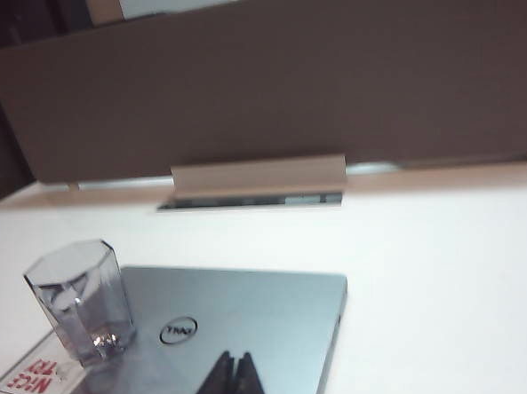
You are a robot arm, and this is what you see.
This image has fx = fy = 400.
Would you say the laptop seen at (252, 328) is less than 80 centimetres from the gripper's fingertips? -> Yes.
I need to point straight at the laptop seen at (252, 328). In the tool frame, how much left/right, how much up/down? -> Left: 1.9 centimetres; down: 23.6 centimetres.
